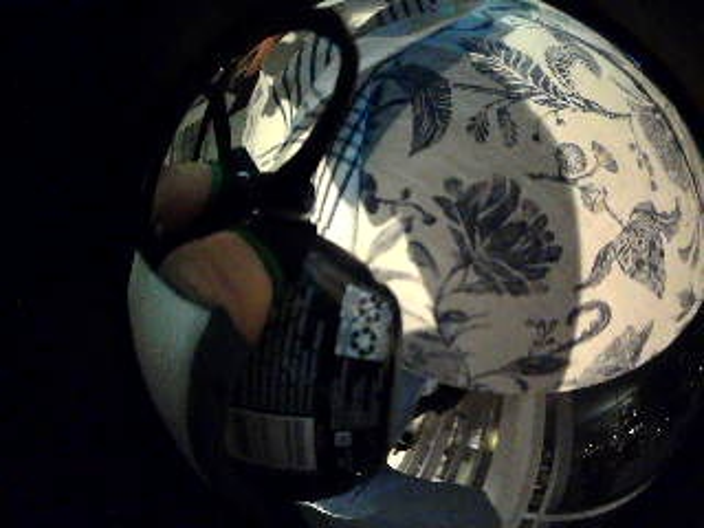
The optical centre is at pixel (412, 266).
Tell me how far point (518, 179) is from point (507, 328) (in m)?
0.112

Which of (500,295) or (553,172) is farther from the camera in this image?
(500,295)

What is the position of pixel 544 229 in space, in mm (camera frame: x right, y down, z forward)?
(79, -22, 88)

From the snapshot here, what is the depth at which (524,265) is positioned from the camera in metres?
0.103

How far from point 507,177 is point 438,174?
0.141 ft

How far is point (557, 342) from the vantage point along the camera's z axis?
107 mm

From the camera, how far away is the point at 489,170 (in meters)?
0.090

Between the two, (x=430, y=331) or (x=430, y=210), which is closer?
(x=430, y=210)

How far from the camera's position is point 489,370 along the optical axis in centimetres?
16.0

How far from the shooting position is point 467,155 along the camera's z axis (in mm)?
92

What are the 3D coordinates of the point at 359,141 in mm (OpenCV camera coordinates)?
(-42, -99, 118)

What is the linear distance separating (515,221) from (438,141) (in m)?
0.069

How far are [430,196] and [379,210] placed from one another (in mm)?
46

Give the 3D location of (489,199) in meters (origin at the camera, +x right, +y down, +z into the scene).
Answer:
(0.046, -0.041, 0.098)

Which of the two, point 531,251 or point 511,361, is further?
point 511,361

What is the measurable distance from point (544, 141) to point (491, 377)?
0.705 feet

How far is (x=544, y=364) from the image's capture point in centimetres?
12.0

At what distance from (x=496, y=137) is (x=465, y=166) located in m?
0.027

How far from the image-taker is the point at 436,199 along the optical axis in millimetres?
115

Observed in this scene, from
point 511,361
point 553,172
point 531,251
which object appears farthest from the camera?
point 511,361

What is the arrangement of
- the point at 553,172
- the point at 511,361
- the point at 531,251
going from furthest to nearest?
the point at 511,361, the point at 531,251, the point at 553,172

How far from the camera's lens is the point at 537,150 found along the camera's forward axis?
7.0 centimetres

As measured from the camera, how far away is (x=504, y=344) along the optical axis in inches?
5.36
